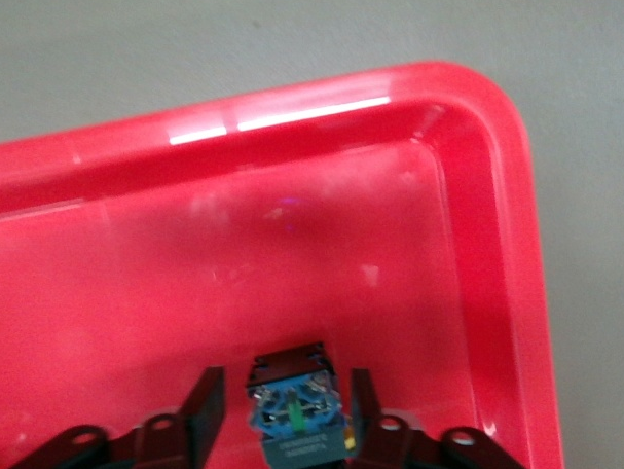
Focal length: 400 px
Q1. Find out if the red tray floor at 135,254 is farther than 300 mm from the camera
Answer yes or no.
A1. No.

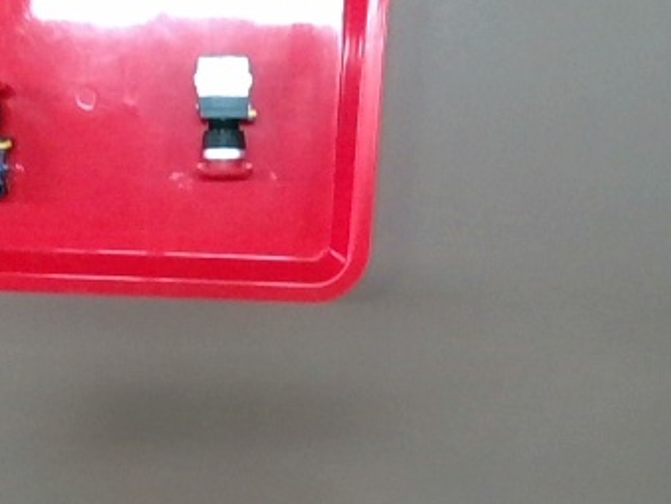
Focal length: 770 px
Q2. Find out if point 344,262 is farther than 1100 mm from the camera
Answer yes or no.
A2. No.

